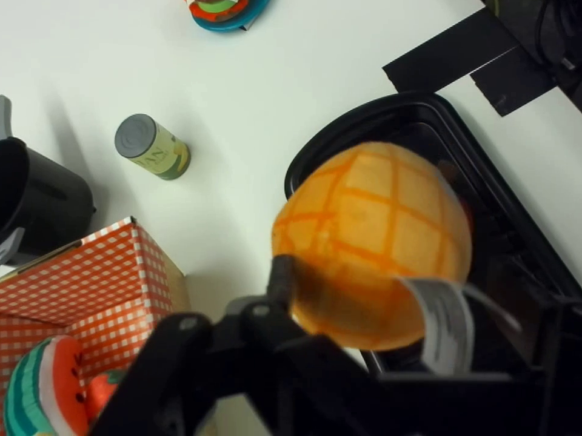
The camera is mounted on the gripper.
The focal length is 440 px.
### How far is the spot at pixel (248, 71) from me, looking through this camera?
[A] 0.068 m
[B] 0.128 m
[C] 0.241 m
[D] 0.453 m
[D] 0.453 m

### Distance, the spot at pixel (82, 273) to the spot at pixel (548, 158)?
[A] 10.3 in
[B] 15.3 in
[B] 15.3 in

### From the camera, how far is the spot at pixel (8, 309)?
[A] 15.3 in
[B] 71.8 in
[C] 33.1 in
[A] 15.3 in

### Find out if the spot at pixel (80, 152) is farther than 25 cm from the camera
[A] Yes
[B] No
[A] Yes

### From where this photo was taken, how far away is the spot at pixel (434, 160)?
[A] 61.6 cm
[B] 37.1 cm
[B] 37.1 cm

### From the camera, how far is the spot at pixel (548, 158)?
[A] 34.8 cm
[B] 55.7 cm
[A] 34.8 cm

